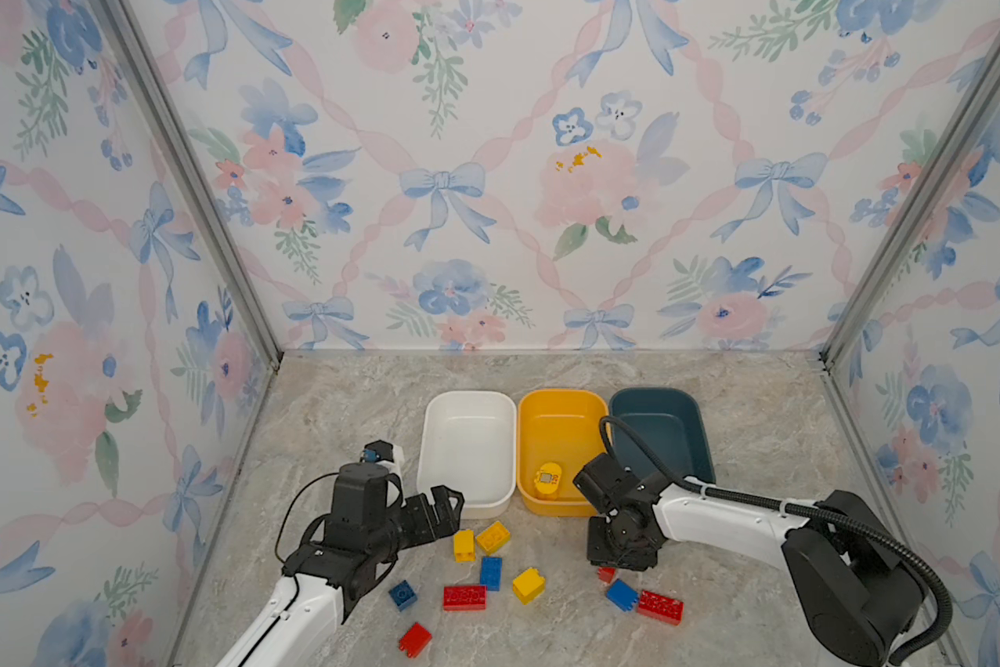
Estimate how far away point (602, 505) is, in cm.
77.9
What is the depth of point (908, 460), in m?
1.042
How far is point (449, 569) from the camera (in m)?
0.936
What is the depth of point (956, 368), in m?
0.930
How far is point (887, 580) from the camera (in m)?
0.513
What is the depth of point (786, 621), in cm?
88.4
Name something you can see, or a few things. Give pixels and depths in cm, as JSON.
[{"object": "red long brick", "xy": [658, 606], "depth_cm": 88.5}, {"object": "yellow brick studs up", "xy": [496, 536], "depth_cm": 95.6}, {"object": "blue brick", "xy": [621, 594], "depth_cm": 90.3}, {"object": "blue small brick", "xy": [402, 596], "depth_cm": 88.5}, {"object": "red small brick", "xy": [416, 638], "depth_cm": 86.2}, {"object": "yellow brick", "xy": [530, 585], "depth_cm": 89.2}]
